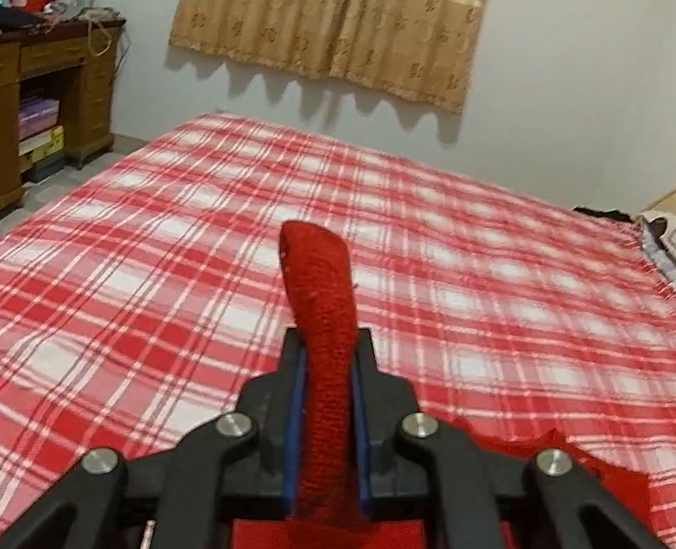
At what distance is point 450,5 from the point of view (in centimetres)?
170.6

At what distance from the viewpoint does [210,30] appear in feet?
5.992

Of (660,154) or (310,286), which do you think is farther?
(660,154)

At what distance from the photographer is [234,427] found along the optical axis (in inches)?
3.01

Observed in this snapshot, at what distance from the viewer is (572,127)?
1.981 m

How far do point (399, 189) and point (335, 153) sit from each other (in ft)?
0.781

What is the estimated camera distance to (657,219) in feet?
4.018

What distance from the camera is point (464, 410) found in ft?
1.677

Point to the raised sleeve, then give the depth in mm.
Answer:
(322,313), 112 mm

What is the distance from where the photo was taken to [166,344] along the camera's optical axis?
1.550ft

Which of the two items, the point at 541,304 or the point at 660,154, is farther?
the point at 660,154

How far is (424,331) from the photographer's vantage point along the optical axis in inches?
24.71

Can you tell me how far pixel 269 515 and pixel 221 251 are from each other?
0.620 meters

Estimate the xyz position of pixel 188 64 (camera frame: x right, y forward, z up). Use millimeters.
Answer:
(-776, 1970, 1073)

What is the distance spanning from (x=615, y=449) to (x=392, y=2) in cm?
195.3

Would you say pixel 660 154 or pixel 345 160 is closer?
pixel 345 160

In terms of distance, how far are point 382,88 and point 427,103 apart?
25.2cm

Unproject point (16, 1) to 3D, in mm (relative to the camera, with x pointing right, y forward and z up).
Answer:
(-1495, 1296, 1213)
